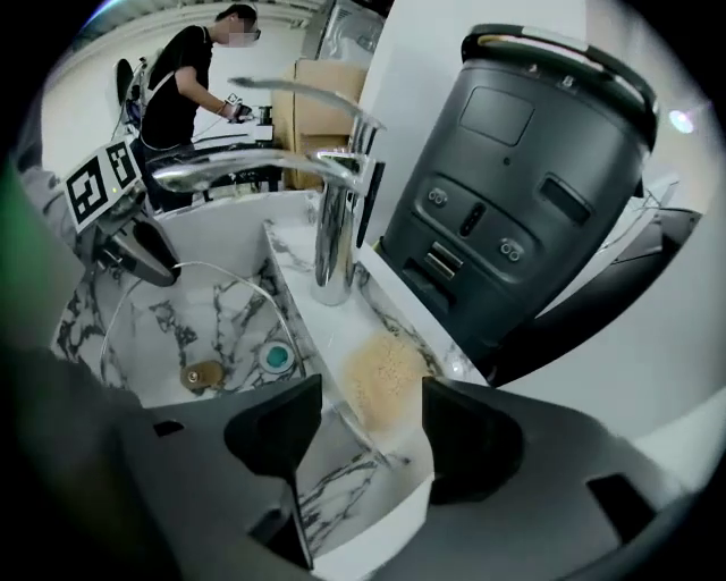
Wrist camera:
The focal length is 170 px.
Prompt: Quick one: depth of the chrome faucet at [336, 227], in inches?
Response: ~5.1 in

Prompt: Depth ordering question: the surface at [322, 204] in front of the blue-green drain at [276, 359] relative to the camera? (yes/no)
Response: Yes

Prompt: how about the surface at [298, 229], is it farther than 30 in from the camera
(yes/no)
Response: No

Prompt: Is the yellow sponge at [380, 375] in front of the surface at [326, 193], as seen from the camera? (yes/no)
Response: No

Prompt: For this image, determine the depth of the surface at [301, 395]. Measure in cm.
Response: ~7.1 cm

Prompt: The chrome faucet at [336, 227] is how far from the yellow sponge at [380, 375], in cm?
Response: ~14.1 cm

